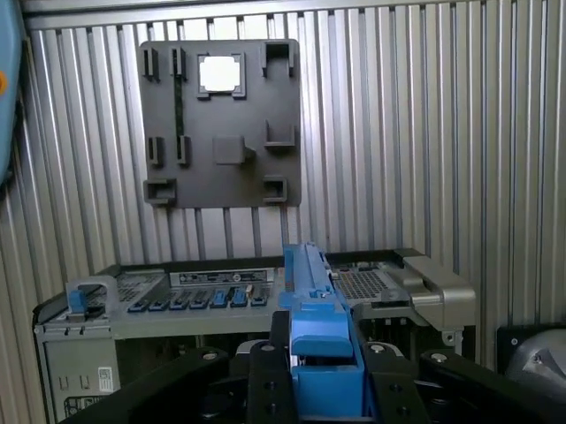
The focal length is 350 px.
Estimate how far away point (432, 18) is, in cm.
45.4
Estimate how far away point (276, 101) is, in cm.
45.2
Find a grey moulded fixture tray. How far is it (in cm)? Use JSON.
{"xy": [221, 101], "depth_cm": 45.1}
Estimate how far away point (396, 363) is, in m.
0.107
